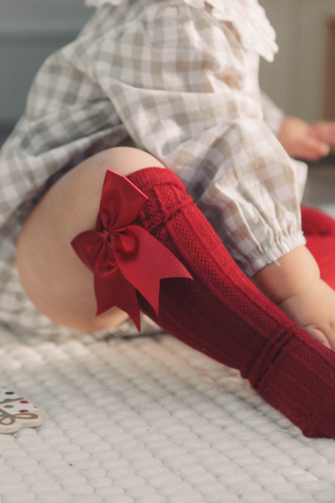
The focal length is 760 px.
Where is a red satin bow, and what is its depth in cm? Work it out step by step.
Location: (125, 251)
Opposite edges: (108, 169), (140, 328)
Size in the image = sqrt((140 - 108)**2 + (328 - 169)**2) = 162 px
True size ~ 9.5 cm
Depth = focal length * true size / size in the image = 760 * 9.5 / 162 = 44.6 cm
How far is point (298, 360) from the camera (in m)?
0.429
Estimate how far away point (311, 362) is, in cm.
42.7
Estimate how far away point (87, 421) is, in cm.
44.0
